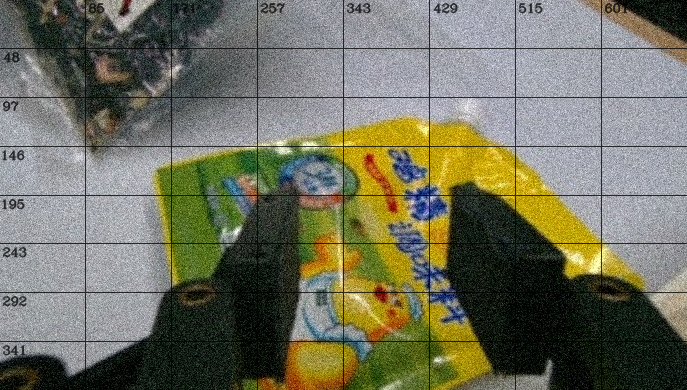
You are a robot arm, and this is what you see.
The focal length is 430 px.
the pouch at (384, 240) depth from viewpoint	8.2 inches
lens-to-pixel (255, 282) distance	2.8 inches
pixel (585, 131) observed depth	11.4 inches
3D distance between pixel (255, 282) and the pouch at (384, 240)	5.5 inches
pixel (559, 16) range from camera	14.9 inches
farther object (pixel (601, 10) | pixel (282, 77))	pixel (601, 10)
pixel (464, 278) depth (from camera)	3.7 inches
